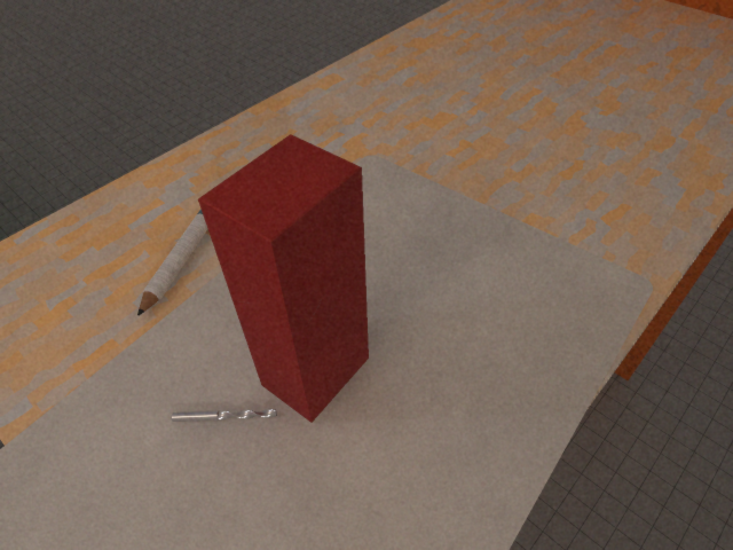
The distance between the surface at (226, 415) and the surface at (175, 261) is 167 mm.
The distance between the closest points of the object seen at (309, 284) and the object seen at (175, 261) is 132 mm.
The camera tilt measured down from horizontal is 49°.
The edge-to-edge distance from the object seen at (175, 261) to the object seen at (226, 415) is 104 mm.
